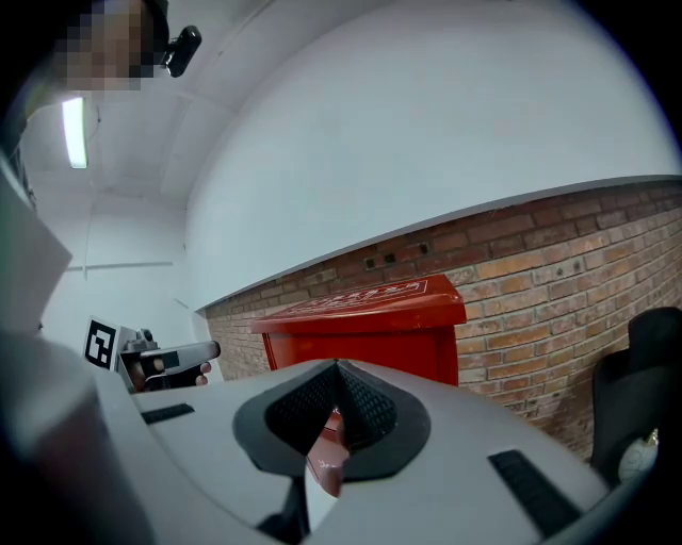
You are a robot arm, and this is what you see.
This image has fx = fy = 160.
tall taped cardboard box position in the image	Can't see any tall taped cardboard box
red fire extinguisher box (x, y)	(373, 325)
